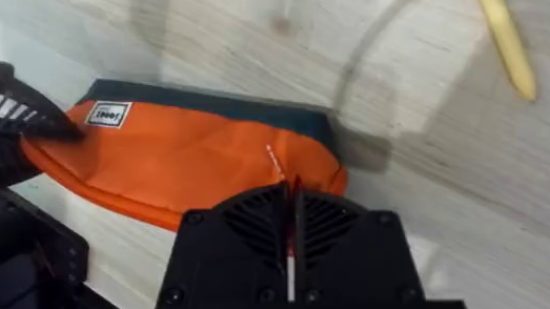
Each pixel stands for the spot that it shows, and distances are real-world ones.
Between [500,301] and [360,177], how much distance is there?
0.407ft

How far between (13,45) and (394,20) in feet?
1.149

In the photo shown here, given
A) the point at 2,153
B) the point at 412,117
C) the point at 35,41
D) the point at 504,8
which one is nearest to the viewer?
the point at 504,8

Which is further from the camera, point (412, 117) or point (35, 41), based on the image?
point (35, 41)

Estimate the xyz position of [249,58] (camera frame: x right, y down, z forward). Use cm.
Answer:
(-1.7, -6.7, 27.1)

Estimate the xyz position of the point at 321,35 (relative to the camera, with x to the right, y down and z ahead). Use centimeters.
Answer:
(2.9, -7.5, 24.3)

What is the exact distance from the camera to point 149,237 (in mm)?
383

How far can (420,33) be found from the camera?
21.8cm

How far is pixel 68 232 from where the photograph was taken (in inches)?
17.04

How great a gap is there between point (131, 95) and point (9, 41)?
17.8 centimetres

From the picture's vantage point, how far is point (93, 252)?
17.07 inches

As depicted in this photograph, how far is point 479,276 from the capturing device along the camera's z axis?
0.826ft

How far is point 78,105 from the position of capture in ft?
0.985

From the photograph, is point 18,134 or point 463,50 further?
point 18,134

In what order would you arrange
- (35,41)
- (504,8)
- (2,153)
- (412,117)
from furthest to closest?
(35,41)
(2,153)
(412,117)
(504,8)

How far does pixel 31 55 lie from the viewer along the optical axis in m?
0.365

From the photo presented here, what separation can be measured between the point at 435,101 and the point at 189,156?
5.91 inches

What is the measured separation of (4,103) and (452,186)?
0.286 m

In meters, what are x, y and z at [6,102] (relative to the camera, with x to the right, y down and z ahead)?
(-0.169, -0.033, 0.248)

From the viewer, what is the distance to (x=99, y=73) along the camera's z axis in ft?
1.104

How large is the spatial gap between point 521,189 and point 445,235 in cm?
5.5

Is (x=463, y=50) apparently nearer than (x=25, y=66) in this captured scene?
Yes

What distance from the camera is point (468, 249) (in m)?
0.249
